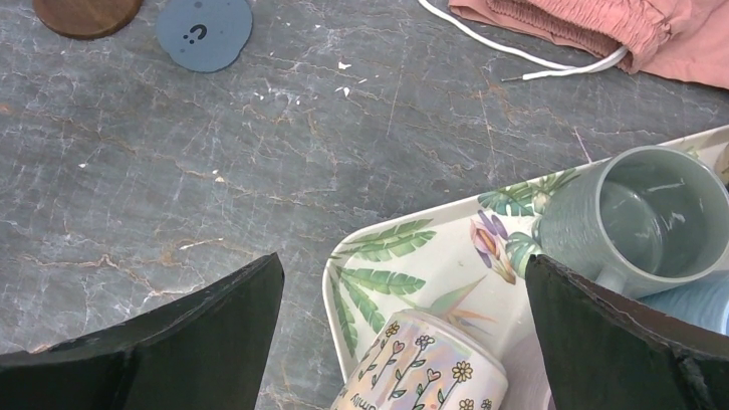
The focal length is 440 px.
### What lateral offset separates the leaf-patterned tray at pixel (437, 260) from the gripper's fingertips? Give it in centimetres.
right: 2.5 cm

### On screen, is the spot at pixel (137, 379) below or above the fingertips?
below

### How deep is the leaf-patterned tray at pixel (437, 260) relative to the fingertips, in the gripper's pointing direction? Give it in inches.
4.1 in

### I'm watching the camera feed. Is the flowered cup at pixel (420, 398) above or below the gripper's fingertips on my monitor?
below

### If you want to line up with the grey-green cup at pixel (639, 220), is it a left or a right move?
right

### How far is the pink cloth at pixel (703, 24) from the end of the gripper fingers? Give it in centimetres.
40.2 cm

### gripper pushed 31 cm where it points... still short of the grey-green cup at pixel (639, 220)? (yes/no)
no

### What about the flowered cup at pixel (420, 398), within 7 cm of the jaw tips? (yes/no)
no

